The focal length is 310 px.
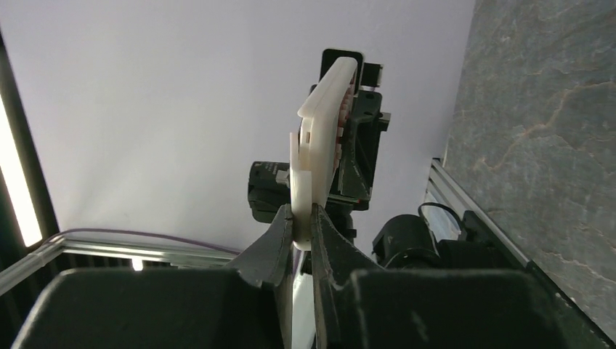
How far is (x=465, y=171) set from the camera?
20.00 inches

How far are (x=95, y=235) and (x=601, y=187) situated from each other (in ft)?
3.236

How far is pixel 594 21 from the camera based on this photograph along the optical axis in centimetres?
27.2

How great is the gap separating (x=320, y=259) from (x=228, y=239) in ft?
2.458

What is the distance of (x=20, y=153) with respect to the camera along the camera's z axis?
1.840 metres

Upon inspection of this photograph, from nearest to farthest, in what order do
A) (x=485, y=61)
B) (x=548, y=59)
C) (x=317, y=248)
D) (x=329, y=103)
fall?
1. (x=317, y=248)
2. (x=329, y=103)
3. (x=548, y=59)
4. (x=485, y=61)

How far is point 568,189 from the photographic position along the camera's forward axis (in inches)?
11.29

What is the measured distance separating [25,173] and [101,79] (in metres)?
1.764

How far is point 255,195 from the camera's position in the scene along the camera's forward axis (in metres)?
0.341

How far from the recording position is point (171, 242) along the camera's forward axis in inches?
31.85

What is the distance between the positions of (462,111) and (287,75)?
0.334 meters

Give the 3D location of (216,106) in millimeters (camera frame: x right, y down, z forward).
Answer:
(-191, -146, 668)

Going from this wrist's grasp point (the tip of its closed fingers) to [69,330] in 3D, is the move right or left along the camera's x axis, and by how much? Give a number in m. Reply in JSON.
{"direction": "left", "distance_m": 0.021}

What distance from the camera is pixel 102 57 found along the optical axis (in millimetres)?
646

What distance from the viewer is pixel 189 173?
0.732 meters

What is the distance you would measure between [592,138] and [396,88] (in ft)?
1.284

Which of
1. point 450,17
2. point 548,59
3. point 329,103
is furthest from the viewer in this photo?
point 450,17

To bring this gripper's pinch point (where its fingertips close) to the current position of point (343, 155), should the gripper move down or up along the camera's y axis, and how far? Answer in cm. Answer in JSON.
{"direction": "up", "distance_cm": 3.0}

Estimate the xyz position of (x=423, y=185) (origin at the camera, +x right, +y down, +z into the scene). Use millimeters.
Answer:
(260, 24, 694)

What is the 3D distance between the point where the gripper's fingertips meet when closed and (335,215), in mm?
207

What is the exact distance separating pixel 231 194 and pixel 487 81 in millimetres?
559

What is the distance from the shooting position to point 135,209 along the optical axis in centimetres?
78.0

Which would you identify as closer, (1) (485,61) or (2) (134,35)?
(1) (485,61)

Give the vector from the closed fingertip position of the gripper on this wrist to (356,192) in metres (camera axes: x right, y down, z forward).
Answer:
(0.038, -0.005, 0.083)

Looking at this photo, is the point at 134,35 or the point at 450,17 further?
the point at 134,35

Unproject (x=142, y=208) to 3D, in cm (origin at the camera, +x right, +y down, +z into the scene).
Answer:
(-40.8, 8.3, 77.9)
